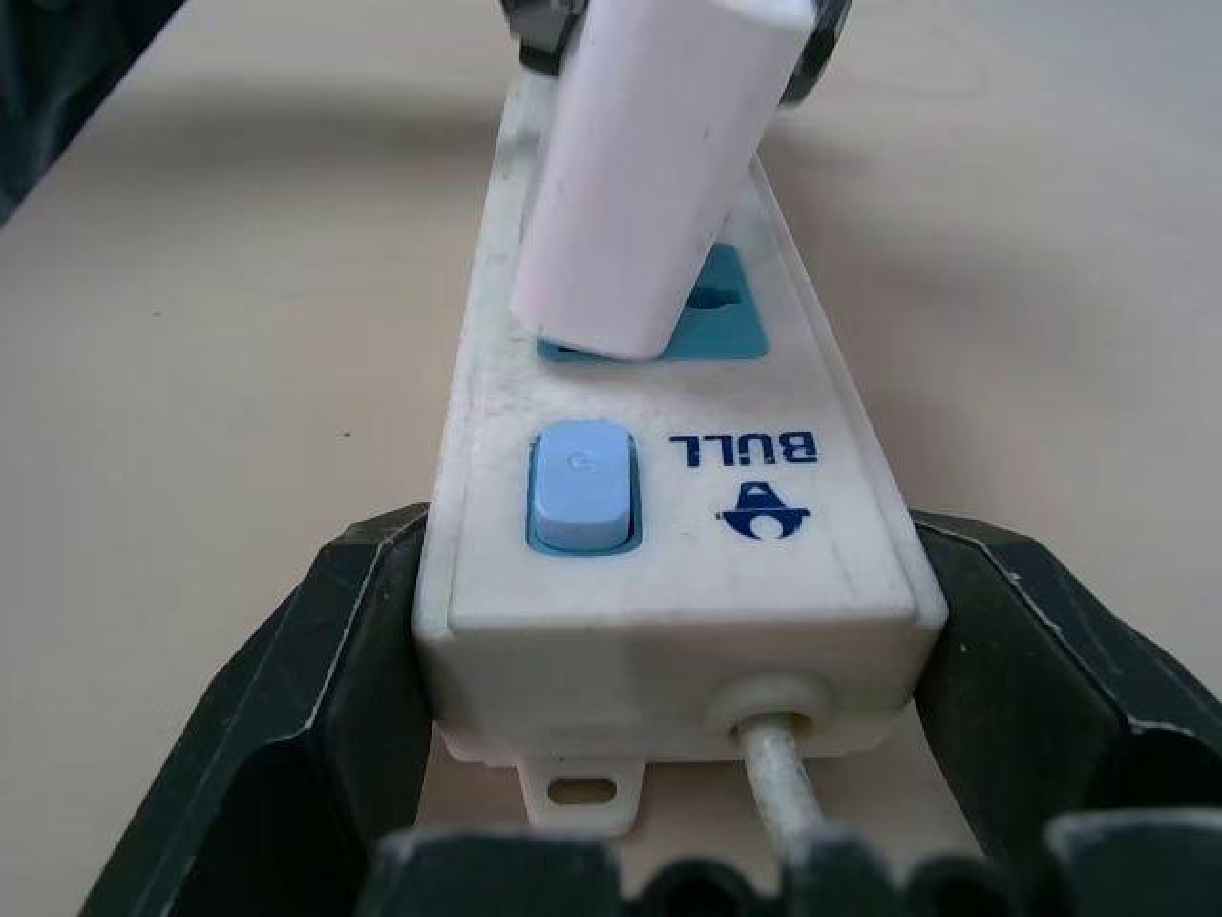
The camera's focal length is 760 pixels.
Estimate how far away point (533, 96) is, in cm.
17.2
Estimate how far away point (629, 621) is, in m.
0.075
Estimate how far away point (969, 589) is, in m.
0.076
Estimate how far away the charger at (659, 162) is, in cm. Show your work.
Actual size ≈ 2.3 cm
Endpoints: (554, 116), (737, 197)
Size in the image = √((737 − 554)² + (197 − 116)²) = 200 px
Depth = focal length × actual size / size in the image = 760 × 2.3 / 200 = 8.7 cm
